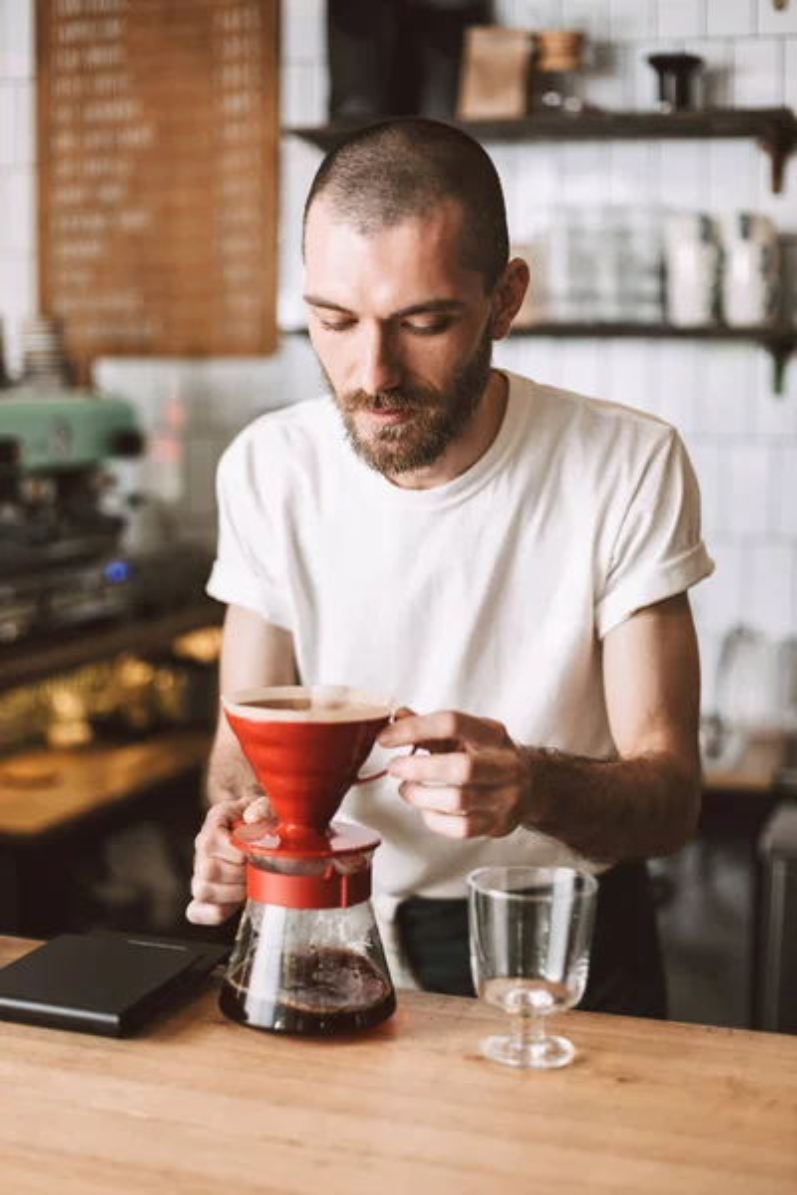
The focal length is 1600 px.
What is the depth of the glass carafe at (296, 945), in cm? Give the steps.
Edges: (338, 855), (338, 1036)
True span ≈ 16.4 cm
Span in the image = 1036 - 855 = 181 px
Depth = focal length × true span / span in the image = 1600 × 16.4 / 181 = 145.0 cm
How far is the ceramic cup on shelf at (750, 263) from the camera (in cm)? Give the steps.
Edges: (747, 211), (747, 328)
True span ≈ 27.1 cm
Span in the image = 328 - 211 = 117 px
Depth = focal length × true span / span in the image = 1600 × 27.1 / 117 = 370.6 cm
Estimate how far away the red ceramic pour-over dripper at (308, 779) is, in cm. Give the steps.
Edges: (224, 716), (393, 716)
True span ≈ 14.8 cm
Span in the image = 393 - 224 = 169 px
Depth = focal length × true span / span in the image = 1600 × 14.8 / 169 = 140.1 cm
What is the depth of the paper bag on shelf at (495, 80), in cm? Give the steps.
Edges: (495, 26), (495, 120)
True span ≈ 22.6 cm
Span in the image = 120 - 26 = 94 px
Depth = focal length × true span / span in the image = 1600 × 22.6 / 94 = 384.7 cm
